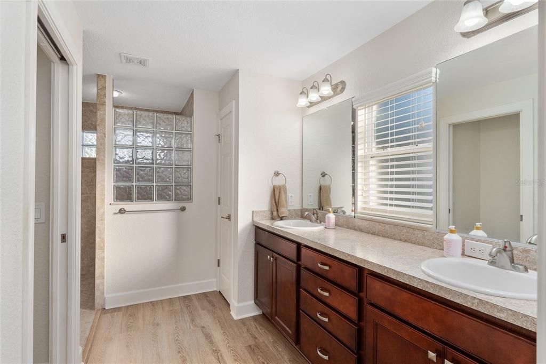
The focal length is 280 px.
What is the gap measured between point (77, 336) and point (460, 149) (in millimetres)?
2520

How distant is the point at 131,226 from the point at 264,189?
1444 millimetres

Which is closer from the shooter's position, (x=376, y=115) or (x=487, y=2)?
(x=487, y=2)

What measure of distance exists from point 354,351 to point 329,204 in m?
1.28

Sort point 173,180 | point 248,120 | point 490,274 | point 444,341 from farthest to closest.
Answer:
point 173,180
point 248,120
point 490,274
point 444,341

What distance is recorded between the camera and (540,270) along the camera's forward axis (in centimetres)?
50

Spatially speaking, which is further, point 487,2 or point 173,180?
point 173,180

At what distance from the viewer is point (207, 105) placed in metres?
3.22

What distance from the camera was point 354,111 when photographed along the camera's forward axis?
2.25 metres

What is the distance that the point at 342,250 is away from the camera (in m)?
1.51

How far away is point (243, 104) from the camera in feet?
8.52

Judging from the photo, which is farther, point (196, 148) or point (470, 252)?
point (196, 148)

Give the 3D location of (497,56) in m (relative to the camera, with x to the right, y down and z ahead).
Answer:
(1.09, -0.61, 1.36)

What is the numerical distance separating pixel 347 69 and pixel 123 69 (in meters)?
2.04

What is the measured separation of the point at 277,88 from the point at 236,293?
202cm

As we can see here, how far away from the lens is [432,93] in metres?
1.64

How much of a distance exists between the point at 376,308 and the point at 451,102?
3.86 feet

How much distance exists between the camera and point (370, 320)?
133 centimetres

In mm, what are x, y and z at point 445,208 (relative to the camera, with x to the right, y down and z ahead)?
(972, 149, 1568)

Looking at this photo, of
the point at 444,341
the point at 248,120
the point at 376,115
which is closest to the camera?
the point at 444,341

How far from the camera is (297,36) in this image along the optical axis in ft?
6.62

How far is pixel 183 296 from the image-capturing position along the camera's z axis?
3.06m

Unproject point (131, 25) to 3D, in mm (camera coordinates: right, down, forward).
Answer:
(-965, -1064, 1897)
